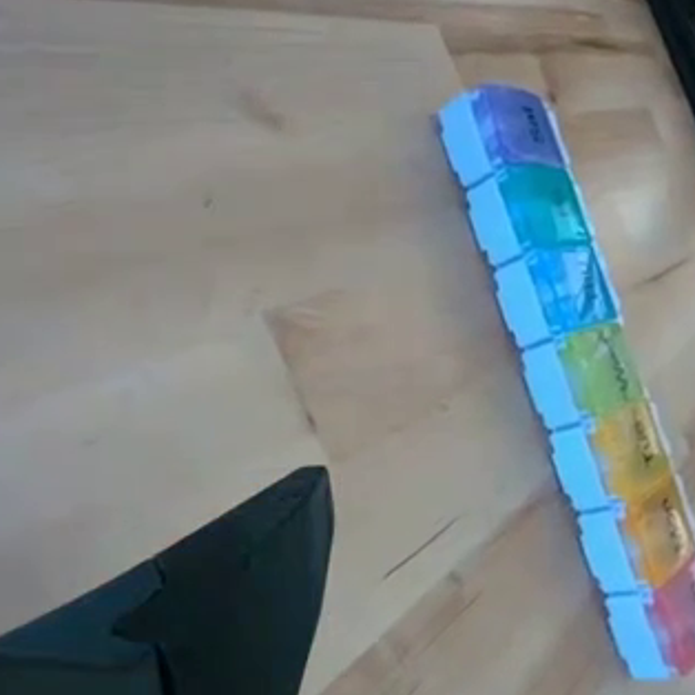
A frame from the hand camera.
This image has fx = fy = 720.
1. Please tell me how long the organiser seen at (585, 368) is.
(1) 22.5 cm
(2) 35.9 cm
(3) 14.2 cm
(1) 22.5 cm
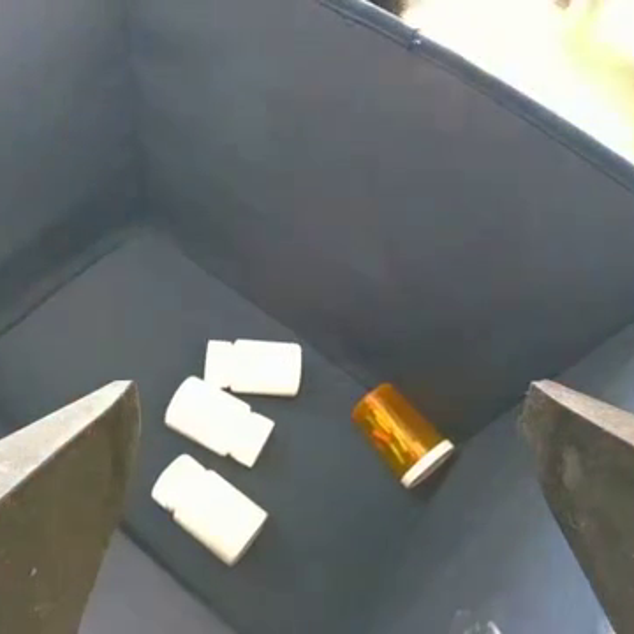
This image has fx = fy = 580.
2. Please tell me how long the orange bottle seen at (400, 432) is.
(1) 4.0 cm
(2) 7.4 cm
(2) 7.4 cm
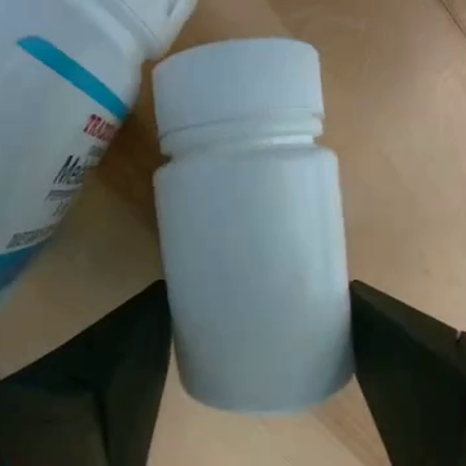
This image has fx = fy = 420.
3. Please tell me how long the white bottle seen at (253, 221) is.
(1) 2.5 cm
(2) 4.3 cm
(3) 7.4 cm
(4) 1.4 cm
(3) 7.4 cm
